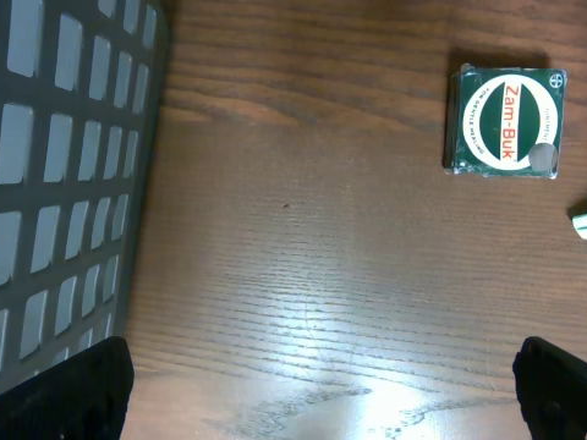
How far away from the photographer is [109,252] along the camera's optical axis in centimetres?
24.3

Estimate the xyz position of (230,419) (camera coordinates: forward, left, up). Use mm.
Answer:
(292, 45, -146)

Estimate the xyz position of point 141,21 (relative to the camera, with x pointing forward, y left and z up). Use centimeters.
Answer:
(22.7, 8.5, 11.1)

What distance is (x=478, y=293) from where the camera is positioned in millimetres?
260

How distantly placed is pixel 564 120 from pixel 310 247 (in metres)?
0.185

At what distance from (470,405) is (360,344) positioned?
88mm

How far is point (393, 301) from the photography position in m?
0.268

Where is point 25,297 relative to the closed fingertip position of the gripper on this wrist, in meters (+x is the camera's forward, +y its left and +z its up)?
(0.069, 0.112, 0.003)

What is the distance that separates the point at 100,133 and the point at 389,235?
0.592 feet

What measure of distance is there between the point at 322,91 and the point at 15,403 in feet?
0.766

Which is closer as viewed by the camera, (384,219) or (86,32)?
(86,32)

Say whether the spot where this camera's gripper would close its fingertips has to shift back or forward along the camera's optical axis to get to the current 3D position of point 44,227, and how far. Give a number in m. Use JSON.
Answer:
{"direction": "forward", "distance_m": 0.078}

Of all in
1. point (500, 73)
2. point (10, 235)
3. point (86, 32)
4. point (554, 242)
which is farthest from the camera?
point (554, 242)

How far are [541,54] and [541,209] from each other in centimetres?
9.9

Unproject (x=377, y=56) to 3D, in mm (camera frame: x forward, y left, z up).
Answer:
(254, -55, 106)

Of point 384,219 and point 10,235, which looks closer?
point 10,235

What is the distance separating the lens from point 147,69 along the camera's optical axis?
0.817 feet

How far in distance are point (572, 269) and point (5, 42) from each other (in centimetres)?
31.6

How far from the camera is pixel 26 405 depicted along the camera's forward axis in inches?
2.77

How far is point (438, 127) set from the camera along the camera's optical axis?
25.3 centimetres

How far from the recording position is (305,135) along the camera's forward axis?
26.5cm

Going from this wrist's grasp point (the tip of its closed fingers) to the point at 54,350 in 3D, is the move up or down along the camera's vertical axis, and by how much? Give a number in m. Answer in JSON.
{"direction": "down", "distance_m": 0.027}

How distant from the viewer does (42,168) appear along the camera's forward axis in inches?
6.48

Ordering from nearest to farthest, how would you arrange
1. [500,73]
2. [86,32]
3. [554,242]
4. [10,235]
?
[10,235], [86,32], [500,73], [554,242]

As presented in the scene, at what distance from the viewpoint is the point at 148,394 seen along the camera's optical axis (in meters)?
0.298

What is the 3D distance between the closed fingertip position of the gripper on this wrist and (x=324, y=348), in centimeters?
19.2
